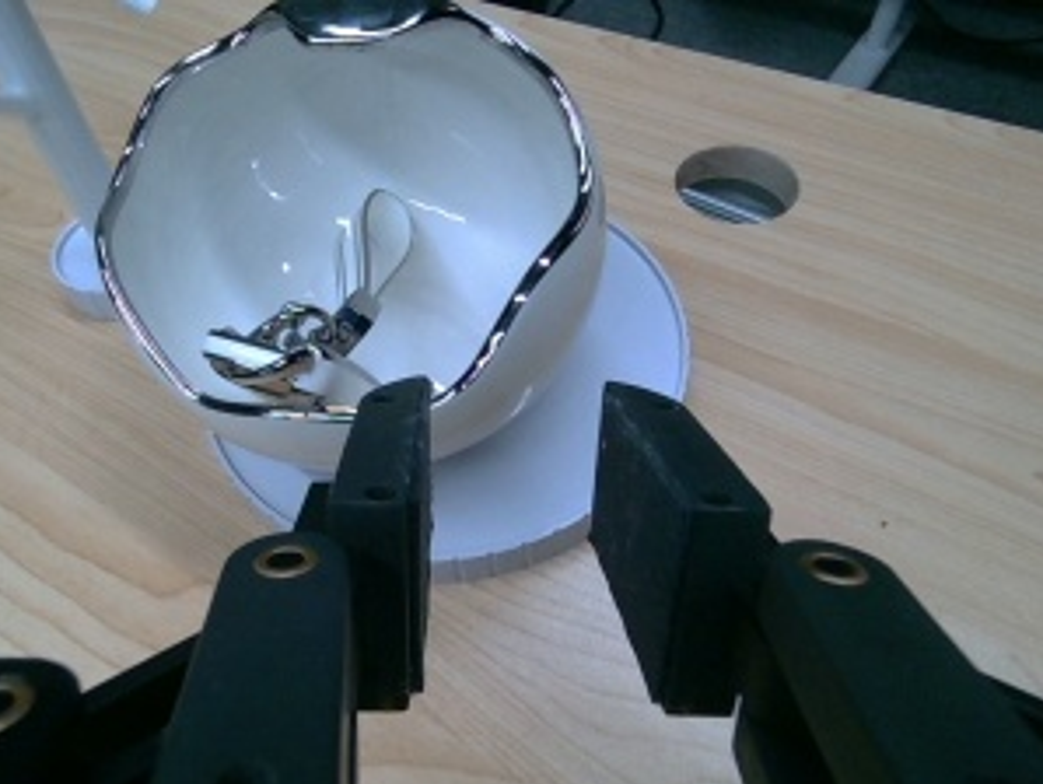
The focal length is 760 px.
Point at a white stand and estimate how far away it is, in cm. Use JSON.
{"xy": [29, 96], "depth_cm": 24.6}
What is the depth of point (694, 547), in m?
0.076
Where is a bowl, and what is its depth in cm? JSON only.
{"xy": [348, 232], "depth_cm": 24.9}
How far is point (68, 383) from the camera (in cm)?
28.8
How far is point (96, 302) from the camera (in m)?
0.298
